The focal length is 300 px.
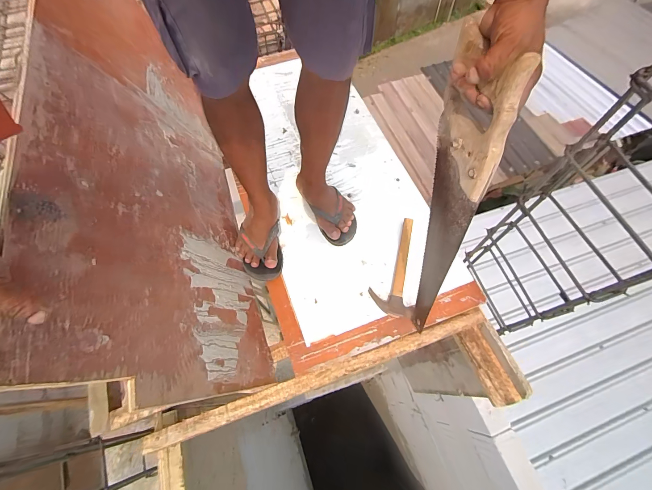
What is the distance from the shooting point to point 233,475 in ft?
3.247

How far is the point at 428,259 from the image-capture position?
0.553m

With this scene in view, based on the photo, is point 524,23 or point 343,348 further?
point 343,348

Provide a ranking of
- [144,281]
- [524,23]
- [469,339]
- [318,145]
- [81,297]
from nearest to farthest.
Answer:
[524,23]
[81,297]
[144,281]
[318,145]
[469,339]

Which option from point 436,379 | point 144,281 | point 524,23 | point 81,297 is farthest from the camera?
point 436,379

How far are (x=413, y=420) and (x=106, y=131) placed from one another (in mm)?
1997

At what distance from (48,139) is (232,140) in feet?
0.873

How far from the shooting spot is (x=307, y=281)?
0.741 metres

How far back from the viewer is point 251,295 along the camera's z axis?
2.350 ft

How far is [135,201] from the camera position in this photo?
51.3 cm

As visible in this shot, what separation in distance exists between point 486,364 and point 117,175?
33.74 inches

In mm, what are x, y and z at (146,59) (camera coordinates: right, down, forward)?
(-452, -468, 762)

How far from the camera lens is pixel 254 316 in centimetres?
68.9

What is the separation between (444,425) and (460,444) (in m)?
0.132

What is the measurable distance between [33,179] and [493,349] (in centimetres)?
89.7

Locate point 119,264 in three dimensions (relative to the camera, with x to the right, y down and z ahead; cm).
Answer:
(-29.4, 2.7, 43.1)

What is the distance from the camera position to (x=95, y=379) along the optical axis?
0.336 metres

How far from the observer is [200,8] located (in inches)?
14.90

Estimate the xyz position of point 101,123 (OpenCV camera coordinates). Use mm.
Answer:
(-388, -209, 522)

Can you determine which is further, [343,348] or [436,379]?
[436,379]

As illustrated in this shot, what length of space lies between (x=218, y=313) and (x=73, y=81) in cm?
46.0

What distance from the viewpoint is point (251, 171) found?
0.622 meters

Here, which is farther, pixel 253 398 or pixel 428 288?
pixel 253 398
